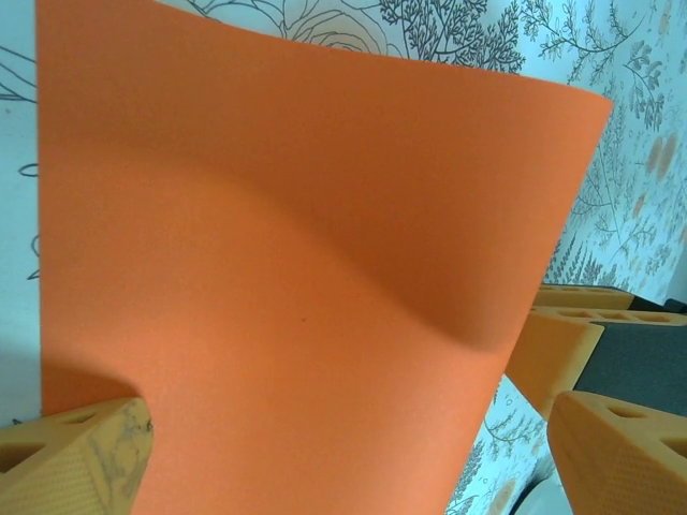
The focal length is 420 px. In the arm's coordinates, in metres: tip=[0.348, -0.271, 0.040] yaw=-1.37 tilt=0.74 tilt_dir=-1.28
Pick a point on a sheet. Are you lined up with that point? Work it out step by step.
Sheet: at (302, 269)
Going straight down, the gripper lands at: (277, 361)
Error right in the picture ≈ 0.009 m
Error up in the picture ≈ 0.024 m
Picture right, in the arm's axes = (cos(yaw), sin(yaw)) = (cos(-1.37), sin(-1.37)) = (0.199, -0.980)
Picture up, in the arm's axes = (-sin(yaw), cos(yaw)) = (0.980, 0.199)
Move = error right * picture right + error up * picture up = 0.009 * (0.199, -0.980) + 0.024 * (0.980, 0.199) = (0.025, -0.004) m
Target = tip + move = (0.348, -0.271) + (0.025, -0.004) = (0.373, -0.275) m
Distance to move = sqrt(0.025^2 + (-0.004)^2) = 0.025 m
Lined up (within 0.02 m)? 0.025 >= 0.02, so no
